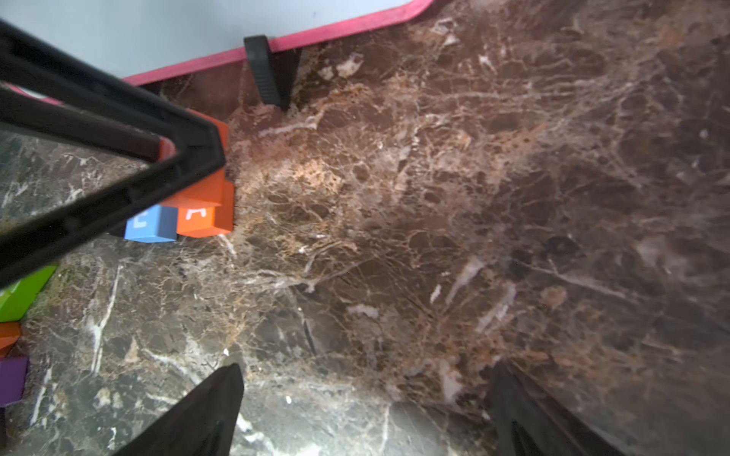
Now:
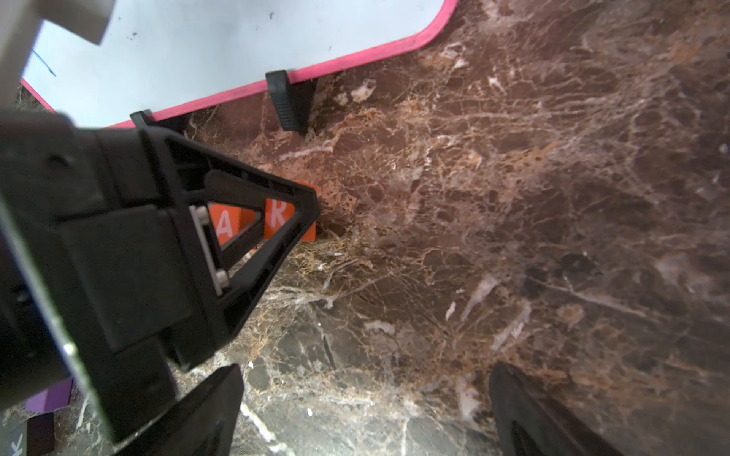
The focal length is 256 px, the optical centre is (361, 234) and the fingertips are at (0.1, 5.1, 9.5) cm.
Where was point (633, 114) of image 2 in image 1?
[620, 97]
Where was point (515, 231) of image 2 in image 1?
[502, 213]
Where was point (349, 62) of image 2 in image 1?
[335, 31]
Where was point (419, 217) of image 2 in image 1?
[405, 198]
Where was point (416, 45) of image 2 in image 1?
[406, 15]
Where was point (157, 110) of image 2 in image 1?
[122, 76]
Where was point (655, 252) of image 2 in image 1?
[636, 234]
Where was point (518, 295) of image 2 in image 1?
[503, 277]
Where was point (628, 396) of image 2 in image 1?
[606, 375]
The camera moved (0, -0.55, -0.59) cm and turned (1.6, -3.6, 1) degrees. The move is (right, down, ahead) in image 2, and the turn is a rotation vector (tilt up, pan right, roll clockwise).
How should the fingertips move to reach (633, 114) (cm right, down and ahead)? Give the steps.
Same point in image 1: (620, 97)
Lens distortion: small
Without the rotation = (620, 97) rotated by (-1.6, 3.6, -1) degrees = (648, 92)
Disparity in y = 92 - 114 = -22 px
Pixels from centre = 92 - 234 = -142 px
Depth = (focal length * move down - pixels from centre * move ahead) / disparity = (256 * (-0.55) - (-142) * (-0.59)) / (-22) = (-140.8 - 83.78) / (-22) = -224.58 / (-22) = 10.2 cm
Right of the camera: about 10.9 cm
Down from the camera: about -4.5 cm
From the fingertips = (right, down, depth) - fingertips = (10.9, -4.5, 10.2) - (0.1, 5.1, 9.5) = (10.8, -9.6, 0.7) cm
Between the fingers? no
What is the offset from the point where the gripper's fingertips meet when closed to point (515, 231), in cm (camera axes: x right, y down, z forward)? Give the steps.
Same point in image 1: (502, 213)
Lens distortion: small
Without the rotation = (502, 213) rotated by (-1.6, 3.6, -1) degrees = (523, 217)
Disparity in y = 217 - 231 = -14 px
Pixels from centre = 217 - 234 = -17 px
Depth = (focal length * move down - pixels from centre * move ahead) / disparity = (256 * (-0.55) - (-17) * (-0.59)) / (-14) = (-140.8 - 10.03) / (-14) = -150.83 / (-14) = 10.8 cm
Right of the camera = (x - centre x) * depth / focal length = (515 - 361) * 10.8 / 256 = 6.5 cm
Down from the camera = (y - centre y) * depth / focal length = (231 - 234) * 10.8 / 256 = -0.1 cm
From the fingertips = (right, down, depth) - fingertips = (6.5, -0.1, 10.8) - (0.1, 5.1, 9.5) = (6.4, -5.2, 1.3) cm
Between the fingers? no
